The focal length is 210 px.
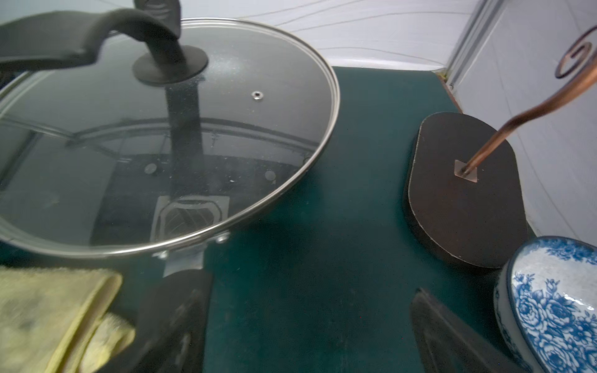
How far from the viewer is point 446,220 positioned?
0.706ft

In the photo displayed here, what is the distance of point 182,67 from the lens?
179mm

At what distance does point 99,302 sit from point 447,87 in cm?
56.7

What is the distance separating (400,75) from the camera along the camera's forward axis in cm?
41.5

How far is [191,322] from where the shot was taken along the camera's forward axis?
3.36 inches

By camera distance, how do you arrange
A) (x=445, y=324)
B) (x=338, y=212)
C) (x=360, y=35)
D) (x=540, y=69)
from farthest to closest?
1. (x=360, y=35)
2. (x=540, y=69)
3. (x=338, y=212)
4. (x=445, y=324)

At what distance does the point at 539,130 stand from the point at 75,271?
1.740 feet

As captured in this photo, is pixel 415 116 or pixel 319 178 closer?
pixel 319 178

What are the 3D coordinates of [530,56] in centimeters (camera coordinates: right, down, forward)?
(32.0, -16.6, 29.2)

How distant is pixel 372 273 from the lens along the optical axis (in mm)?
203

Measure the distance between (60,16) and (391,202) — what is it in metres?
0.280

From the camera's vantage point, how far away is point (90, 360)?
15.4 centimetres

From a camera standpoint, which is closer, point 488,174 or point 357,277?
point 357,277

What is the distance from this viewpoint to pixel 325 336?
0.569ft

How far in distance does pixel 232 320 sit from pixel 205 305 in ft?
0.309

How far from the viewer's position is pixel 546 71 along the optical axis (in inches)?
10.66

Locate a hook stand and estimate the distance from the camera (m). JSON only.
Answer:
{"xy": [459, 210], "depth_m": 0.221}

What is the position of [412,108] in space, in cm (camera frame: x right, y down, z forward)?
(18.8, -11.9, 35.6)
